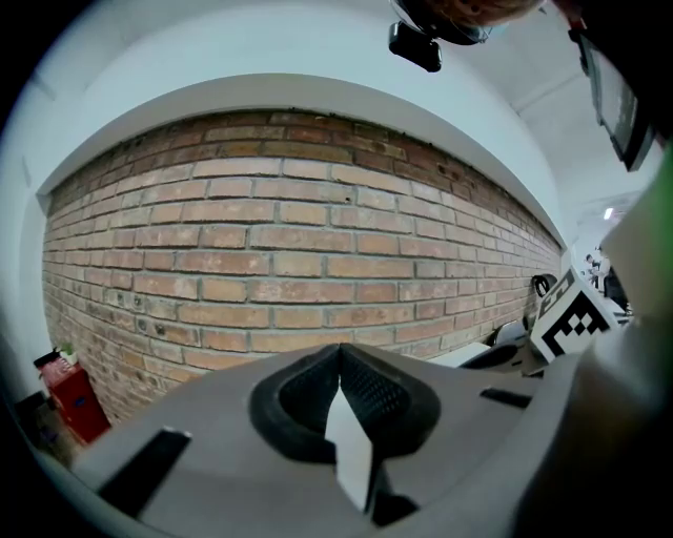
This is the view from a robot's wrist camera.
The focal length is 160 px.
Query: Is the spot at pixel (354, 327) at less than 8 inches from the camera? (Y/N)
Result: N
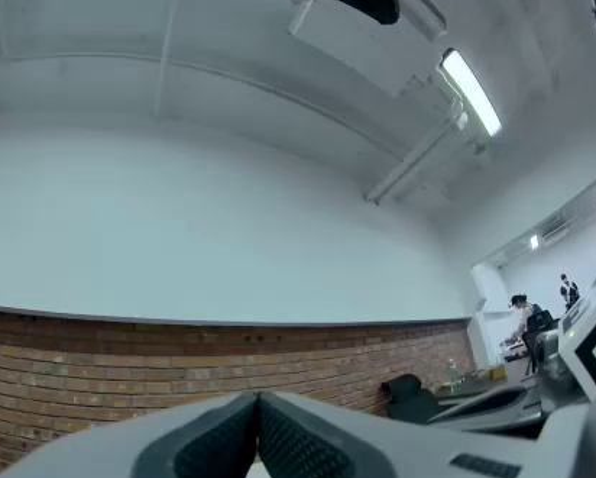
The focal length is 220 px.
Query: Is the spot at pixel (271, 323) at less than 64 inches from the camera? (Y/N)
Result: Y
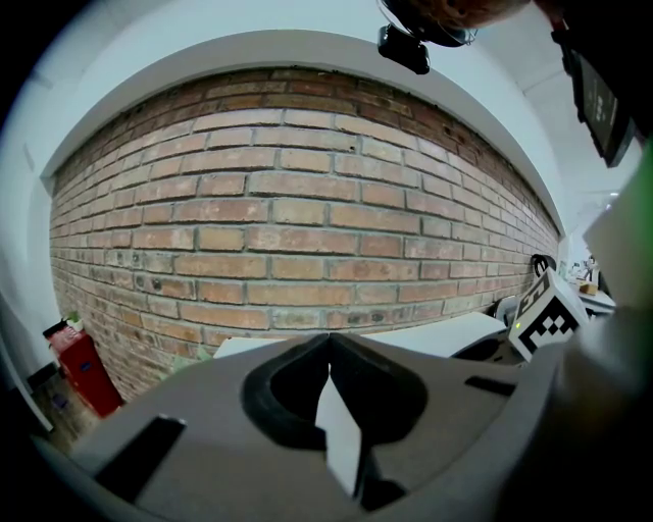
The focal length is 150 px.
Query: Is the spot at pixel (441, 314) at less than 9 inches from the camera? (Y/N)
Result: N
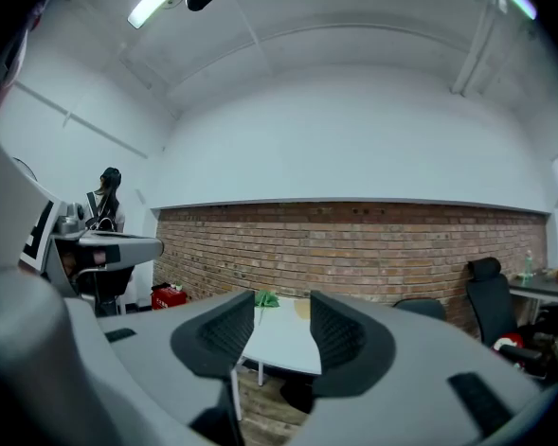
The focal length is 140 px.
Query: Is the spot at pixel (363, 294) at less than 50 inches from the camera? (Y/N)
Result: Y
